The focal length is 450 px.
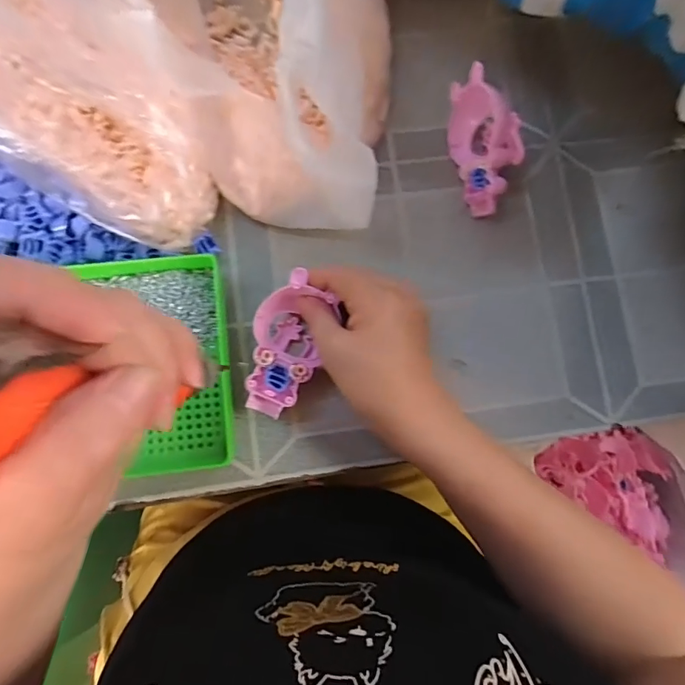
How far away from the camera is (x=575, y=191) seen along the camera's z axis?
14.60 inches

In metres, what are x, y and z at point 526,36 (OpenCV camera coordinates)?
(0.162, -0.269, 0.391)

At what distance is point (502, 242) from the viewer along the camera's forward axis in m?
0.37

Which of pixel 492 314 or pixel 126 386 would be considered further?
pixel 492 314

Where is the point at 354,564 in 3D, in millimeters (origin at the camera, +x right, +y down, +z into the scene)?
(8, 146, 292)

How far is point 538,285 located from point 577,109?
6.30 inches

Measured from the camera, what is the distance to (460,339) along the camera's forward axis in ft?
1.16

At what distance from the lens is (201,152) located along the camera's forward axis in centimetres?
34.0

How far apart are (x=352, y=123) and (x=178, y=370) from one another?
209 millimetres

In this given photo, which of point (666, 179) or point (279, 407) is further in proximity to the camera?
point (666, 179)

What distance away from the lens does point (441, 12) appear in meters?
0.39

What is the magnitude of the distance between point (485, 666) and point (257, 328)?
0.23 m

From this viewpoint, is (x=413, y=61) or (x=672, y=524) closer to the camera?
(x=413, y=61)

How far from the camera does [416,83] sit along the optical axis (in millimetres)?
379

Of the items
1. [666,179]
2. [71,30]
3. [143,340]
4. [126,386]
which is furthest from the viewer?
[666,179]

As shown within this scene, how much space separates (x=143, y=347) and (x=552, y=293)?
319 millimetres

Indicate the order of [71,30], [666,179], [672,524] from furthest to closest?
[672,524] → [666,179] → [71,30]

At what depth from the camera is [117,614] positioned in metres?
0.37

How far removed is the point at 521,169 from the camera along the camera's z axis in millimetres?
374

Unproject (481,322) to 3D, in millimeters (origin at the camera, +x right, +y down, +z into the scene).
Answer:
(111, -16, 356)

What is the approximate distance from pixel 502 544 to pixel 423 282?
0.20 meters

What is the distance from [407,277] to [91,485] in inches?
11.03

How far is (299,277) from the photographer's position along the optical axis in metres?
0.32
